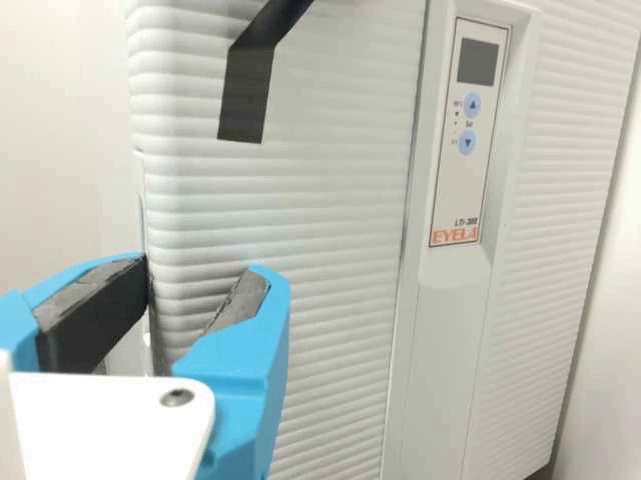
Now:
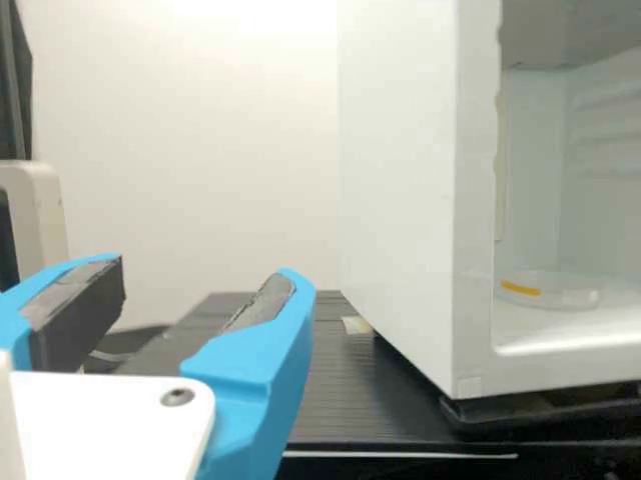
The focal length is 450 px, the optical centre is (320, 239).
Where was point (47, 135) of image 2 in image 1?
out of view
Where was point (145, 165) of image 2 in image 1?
out of view
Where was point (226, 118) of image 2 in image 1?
out of view
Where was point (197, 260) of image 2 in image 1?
out of view
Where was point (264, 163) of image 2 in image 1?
out of view
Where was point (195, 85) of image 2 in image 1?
out of view
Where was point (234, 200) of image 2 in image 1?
out of view
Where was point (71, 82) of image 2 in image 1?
out of view
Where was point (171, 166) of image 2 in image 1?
out of view
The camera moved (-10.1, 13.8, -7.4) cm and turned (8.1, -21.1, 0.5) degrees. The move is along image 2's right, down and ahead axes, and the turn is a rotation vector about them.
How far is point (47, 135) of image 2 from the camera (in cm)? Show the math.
Match in image 1: out of view, so can't triangulate
Estimated depth ~ 81.8 cm
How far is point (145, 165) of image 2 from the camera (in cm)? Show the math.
Match in image 1: out of view, so can't triangulate
Estimated depth ~ 82.2 cm
